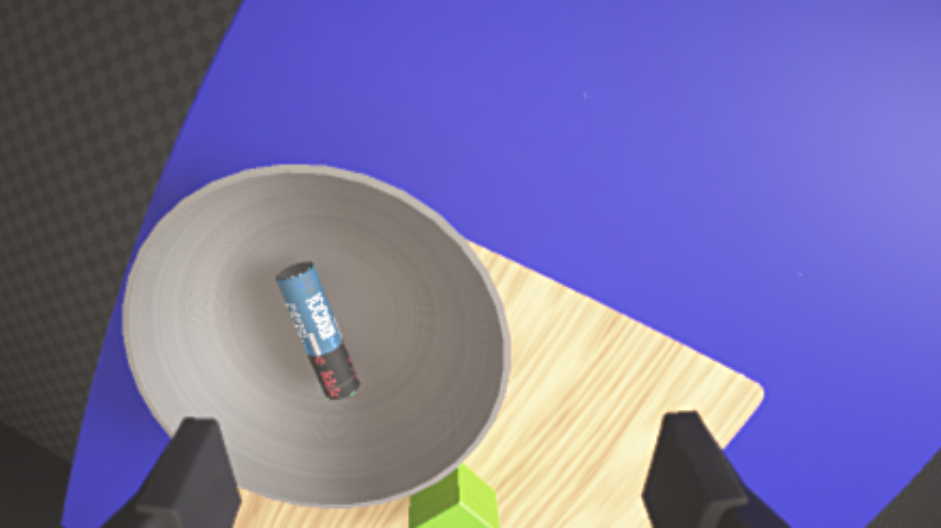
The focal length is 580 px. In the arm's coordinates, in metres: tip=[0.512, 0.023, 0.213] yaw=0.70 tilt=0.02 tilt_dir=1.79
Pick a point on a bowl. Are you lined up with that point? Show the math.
Bowl: at (379, 304)
Going straight down, the gripper lands at: (434, 247)
Error right in the image ≈ -0.027 m
Error up in the image ≈ -0.035 m
Image right, in the arm's axes = (cos(yaw), sin(yaw)) = (cos(0.70), sin(0.70)) = (0.765, 0.644)
Image up, in the arm's axes = (-sin(yaw), cos(yaw)) = (-0.644, 0.765)
Move = error right · image right + error up · image up = -0.027 · (0.765, 0.644) + (-0.035) · (-0.644, 0.765) = (0.002, -0.044) m
Target = tip + move = (0.512, 0.023) + (0.002, -0.044) = (0.514, -0.021) m
Distance to move = √(0.002² + (-0.044)²) = 0.044 m
Lined up (within 0.02 m)? 0.044 ≥ 0.02, so no
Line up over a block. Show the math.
Block: at (454, 514)
Going straight down, the gripper lands at: (434, 247)
Error right in the image ≈ 0.008 m
Error up in the image ≈ -0.141 m
Image right, in the arm's axes = (cos(yaw), sin(yaw)) = (cos(0.70), sin(0.70)) = (0.765, 0.644)
Image up, in the arm's axes = (-sin(yaw), cos(yaw)) = (-0.644, 0.765)
Move = error right · image right + error up · image up = 0.008 · (0.765, 0.644) + (-0.141) · (-0.644, 0.765) = (0.097, -0.103) m
Target = tip + move = (0.512, 0.023) + (0.097, -0.103) = (0.609, -0.080) m
Distance to move = √(0.097² + (-0.103)²) = 0.141 m
Lined up to begin with (within 0.02 m)? 0.141 ≥ 0.02, so no
